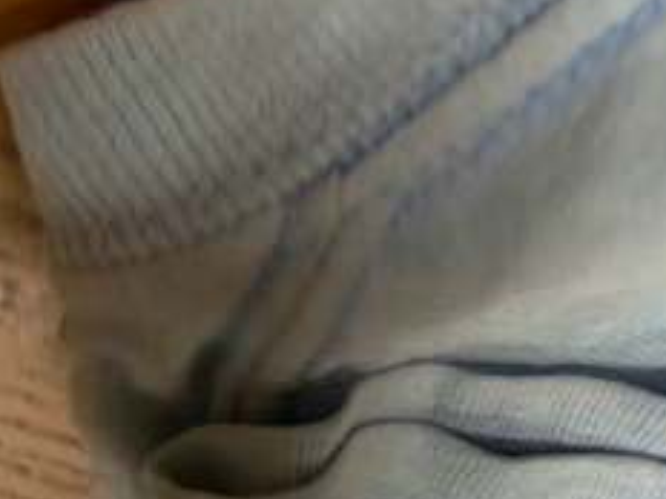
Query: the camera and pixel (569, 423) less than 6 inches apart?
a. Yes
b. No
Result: a.
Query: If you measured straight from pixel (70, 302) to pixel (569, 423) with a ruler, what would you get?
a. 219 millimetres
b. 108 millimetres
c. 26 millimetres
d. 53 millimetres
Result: d.
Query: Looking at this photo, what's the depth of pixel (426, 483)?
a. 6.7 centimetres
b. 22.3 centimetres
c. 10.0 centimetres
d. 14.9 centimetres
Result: c.
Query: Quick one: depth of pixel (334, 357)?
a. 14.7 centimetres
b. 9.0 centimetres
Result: b.
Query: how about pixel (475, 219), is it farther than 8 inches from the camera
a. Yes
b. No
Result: b.
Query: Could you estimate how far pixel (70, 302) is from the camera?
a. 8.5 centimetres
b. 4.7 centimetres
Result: a.
